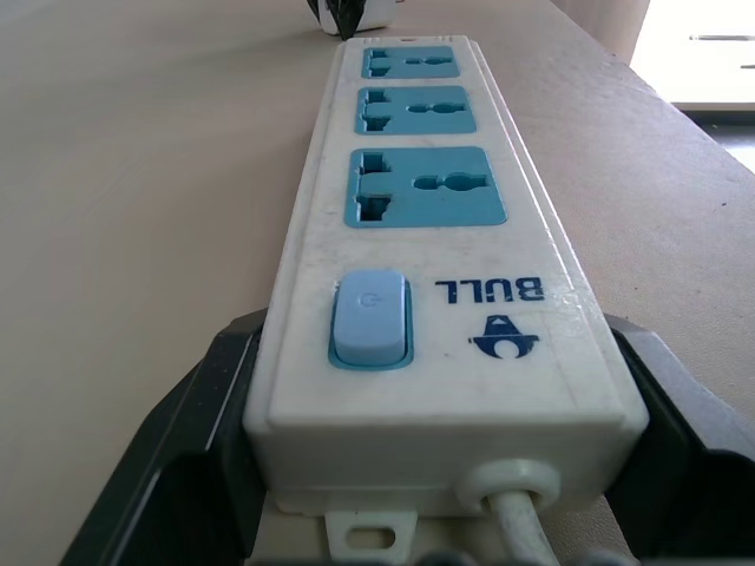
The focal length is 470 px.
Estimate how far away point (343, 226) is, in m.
0.094
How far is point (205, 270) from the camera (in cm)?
13.4
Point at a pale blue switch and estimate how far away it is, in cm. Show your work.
Pixel: (371, 301)
Edge pixels: (334, 317), (405, 317)
Size in the image = 405 - 334 = 71 px
True size ≈ 1.1 cm
Distance = focal length × true size / size in the image = 470 × 1.1 / 71 = 7.3 cm
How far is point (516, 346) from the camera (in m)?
0.070
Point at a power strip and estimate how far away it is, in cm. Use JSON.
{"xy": [441, 372], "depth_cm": 6.7}
